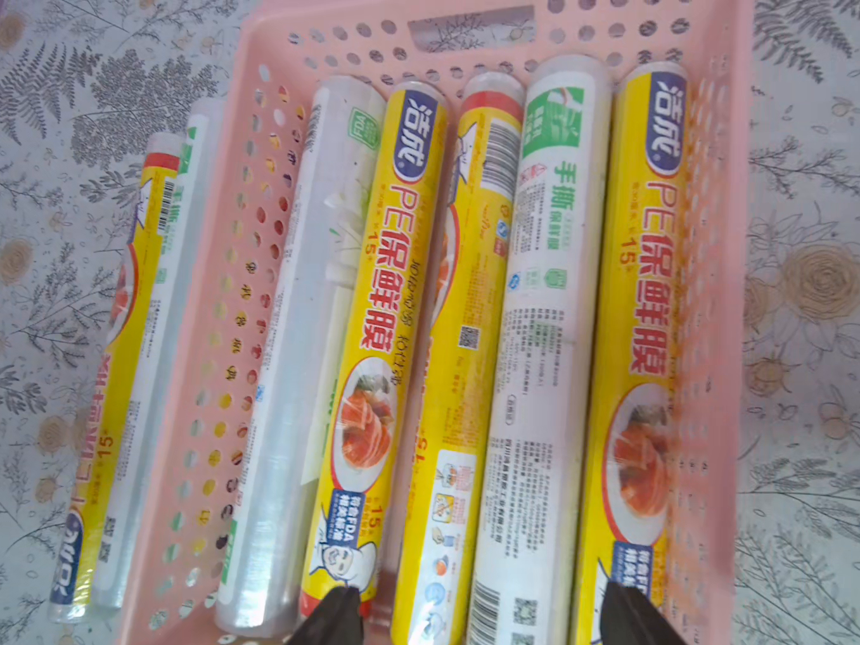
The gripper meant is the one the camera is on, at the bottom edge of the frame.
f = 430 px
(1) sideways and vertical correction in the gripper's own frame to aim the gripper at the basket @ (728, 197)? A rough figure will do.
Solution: It's 9 cm to the right and 7 cm up.
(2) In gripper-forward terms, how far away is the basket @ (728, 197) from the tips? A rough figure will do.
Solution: Around 11 cm forward.
